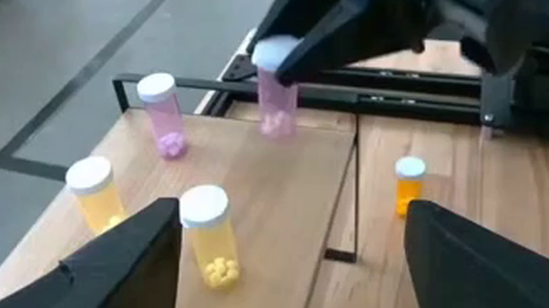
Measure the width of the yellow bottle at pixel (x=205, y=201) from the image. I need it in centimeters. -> 2.2 cm
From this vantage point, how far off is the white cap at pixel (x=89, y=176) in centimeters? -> 31.0 cm
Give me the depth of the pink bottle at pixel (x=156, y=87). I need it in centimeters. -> 37.5 cm
